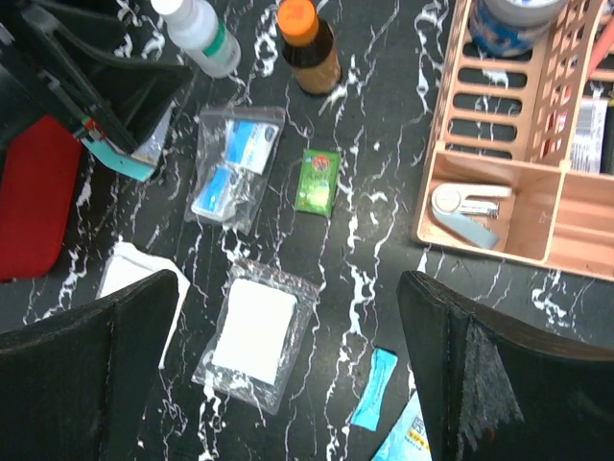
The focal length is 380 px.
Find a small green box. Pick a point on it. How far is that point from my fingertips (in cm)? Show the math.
Where the fingertips would meet: at (287, 276), depth ≈ 14.9 cm
Small green box: at (320, 165), depth ≈ 34.5 cm
Ahead = object depth − fingertip depth = 34.5 − 14.9 = 19.6 cm
Right of the fingertips ≈ 2.0 cm
Down from the fingertips ≈ -7.9 cm
Straight-line distance = √(ahead² + right² + down²) = √(19.6² + 2.0² + (-7.9)²) = 21.2 cm
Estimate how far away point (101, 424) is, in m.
0.091
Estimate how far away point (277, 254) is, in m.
0.371
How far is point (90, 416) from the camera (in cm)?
8.6
